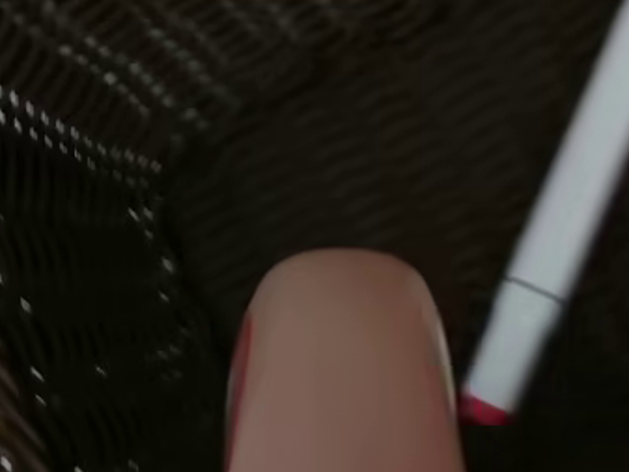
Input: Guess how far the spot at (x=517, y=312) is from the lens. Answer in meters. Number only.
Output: 0.291
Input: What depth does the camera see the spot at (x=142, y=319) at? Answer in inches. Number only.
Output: 12.1
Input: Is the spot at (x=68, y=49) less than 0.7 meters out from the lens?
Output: yes
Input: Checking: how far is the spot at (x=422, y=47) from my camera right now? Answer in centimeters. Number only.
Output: 32.6
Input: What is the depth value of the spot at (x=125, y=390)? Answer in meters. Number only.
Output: 0.282
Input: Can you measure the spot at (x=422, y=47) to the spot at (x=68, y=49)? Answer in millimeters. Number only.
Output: 100
